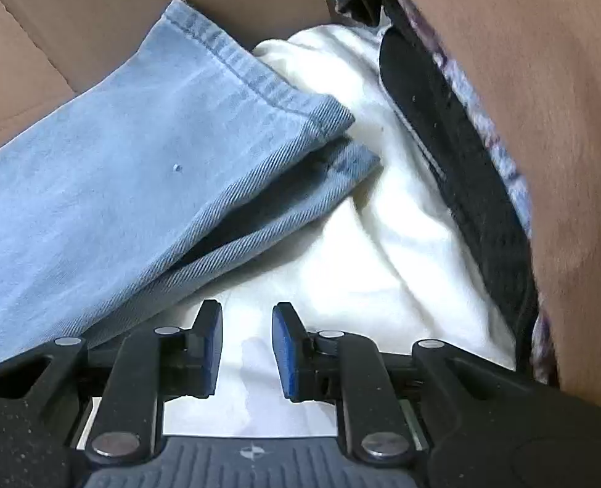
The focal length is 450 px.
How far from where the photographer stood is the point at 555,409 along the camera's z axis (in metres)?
0.064

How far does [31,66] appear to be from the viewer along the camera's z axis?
1.047 feet

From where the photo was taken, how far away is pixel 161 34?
11.98 inches

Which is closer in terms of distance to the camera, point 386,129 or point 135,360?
point 135,360

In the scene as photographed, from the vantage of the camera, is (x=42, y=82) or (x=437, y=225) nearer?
(x=437, y=225)

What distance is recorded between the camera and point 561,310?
0.094 metres

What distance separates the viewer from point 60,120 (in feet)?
1.041

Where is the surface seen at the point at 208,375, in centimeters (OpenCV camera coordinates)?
(-1.9, 2.8, 9.2)

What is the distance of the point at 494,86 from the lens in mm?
105

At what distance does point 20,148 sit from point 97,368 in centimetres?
31.2

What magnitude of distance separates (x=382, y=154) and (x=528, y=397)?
0.164 metres

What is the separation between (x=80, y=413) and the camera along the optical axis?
0.241ft

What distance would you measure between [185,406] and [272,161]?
0.115 metres

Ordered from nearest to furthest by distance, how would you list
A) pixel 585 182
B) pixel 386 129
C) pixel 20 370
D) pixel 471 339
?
pixel 20 370, pixel 585 182, pixel 471 339, pixel 386 129

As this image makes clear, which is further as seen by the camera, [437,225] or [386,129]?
[386,129]

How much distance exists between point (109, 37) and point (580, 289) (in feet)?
1.136

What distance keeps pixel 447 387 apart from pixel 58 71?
0.379 m

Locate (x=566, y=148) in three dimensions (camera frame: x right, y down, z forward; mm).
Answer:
(63, -21, 94)

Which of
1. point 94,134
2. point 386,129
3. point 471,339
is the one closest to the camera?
point 471,339

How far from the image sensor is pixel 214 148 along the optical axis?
24.9cm

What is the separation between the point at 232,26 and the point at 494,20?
25.3 cm

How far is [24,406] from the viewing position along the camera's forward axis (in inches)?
2.27

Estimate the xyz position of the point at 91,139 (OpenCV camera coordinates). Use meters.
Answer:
(-0.147, -0.073, 0.296)
